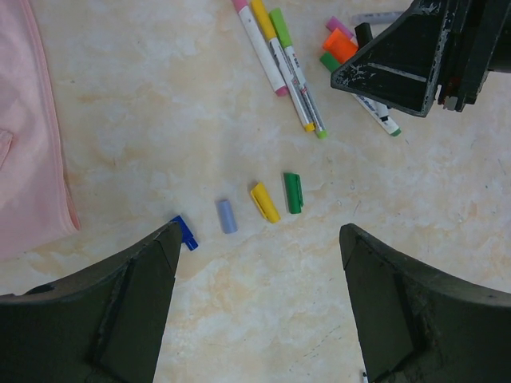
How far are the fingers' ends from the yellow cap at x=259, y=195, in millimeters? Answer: approx 151 millimeters
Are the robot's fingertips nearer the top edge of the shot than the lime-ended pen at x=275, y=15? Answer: No.
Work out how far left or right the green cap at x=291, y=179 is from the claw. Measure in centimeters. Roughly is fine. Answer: 3 centimeters right to line up with the green cap at x=291, y=179.
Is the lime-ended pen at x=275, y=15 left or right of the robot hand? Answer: The lime-ended pen at x=275, y=15? right.
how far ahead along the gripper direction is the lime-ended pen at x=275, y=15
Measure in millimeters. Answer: 257 millimeters more.
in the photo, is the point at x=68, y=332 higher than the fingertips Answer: No.
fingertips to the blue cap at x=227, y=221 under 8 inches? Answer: Yes
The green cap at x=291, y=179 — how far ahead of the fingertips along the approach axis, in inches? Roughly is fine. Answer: Approximately 5 inches.
